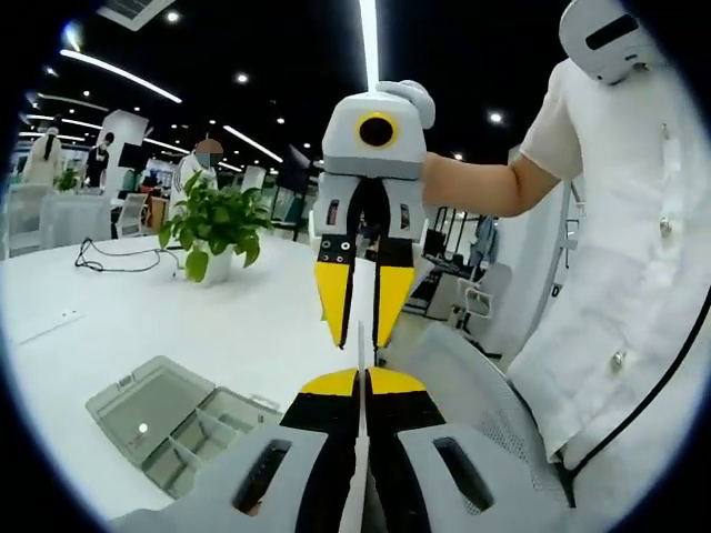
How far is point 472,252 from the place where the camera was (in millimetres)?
2759

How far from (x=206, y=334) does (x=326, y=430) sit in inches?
16.43

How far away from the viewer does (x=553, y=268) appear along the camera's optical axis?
1054 millimetres

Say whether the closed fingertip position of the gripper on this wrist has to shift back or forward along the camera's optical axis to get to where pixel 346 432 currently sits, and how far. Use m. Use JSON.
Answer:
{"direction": "back", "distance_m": 0.055}

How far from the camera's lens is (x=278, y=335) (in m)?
0.45

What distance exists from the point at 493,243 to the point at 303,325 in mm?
2690

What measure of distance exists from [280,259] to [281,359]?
2.727ft

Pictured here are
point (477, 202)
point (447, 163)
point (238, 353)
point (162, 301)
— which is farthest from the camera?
point (162, 301)

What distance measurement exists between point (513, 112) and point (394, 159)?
320.5cm

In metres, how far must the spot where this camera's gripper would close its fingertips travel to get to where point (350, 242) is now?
0.08

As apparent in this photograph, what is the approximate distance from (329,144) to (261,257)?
1.03 meters

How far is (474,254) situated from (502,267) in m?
0.54

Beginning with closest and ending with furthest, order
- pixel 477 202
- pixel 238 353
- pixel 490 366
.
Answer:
pixel 490 366 < pixel 477 202 < pixel 238 353

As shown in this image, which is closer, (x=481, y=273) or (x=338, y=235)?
(x=338, y=235)

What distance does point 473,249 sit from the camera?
272.3 centimetres

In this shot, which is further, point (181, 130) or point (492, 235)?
point (181, 130)

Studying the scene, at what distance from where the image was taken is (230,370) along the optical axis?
299 mm

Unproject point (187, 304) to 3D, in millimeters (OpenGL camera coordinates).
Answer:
(-401, -92, -428)

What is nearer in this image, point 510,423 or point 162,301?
point 510,423

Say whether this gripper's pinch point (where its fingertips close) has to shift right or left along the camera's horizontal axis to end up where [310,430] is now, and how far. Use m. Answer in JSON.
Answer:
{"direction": "left", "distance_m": 0.019}

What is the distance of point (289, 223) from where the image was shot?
2.02 metres

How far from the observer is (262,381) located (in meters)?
0.30

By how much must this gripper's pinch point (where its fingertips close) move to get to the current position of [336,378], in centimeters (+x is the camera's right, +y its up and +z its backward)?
(-1.4, 0.9, 2.1)

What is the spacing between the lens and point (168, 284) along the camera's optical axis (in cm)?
47.5

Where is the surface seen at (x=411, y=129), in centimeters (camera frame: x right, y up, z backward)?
(3.5, 9.3, -13.9)

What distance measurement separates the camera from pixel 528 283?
1737 mm

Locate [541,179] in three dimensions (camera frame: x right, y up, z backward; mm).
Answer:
(282, 134, -265)
